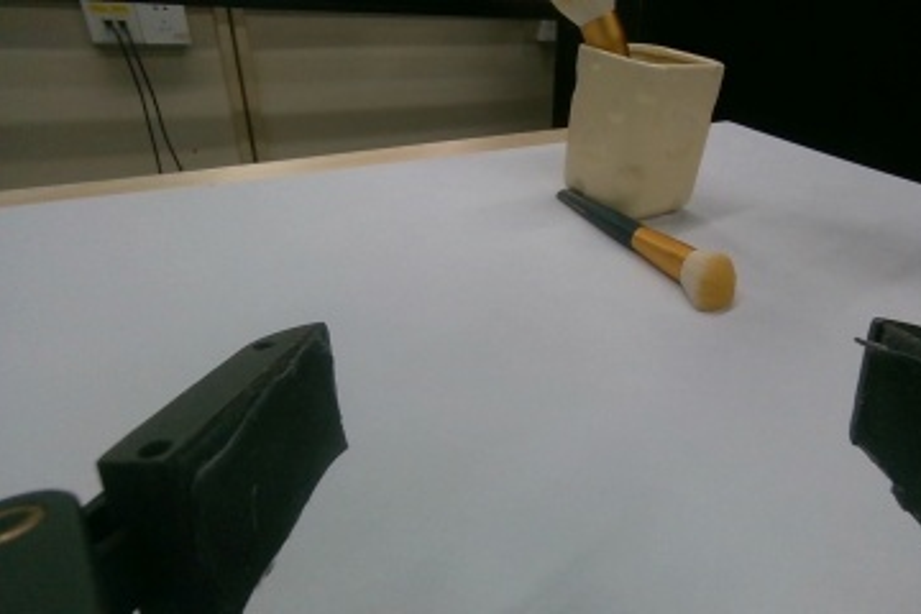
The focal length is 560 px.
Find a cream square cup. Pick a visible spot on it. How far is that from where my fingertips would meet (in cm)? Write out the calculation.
Where the fingertips would meet: at (587, 344), depth ≈ 11.4 cm
Cream square cup: at (643, 103), depth ≈ 35.5 cm
Ahead = object depth − fingertip depth = 35.5 − 11.4 = 24.1 cm
Right of the fingertips ≈ 5.6 cm
Down from the fingertips ≈ -13.8 cm
Total distance = √(ahead² + right² + down²) = √(24.1² + 5.6² + (-13.8)²) = 28.3 cm
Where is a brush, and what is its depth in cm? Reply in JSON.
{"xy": [704, 269], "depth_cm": 30.9}
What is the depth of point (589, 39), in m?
0.377
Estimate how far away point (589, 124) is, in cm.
38.8
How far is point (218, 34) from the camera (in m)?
1.228
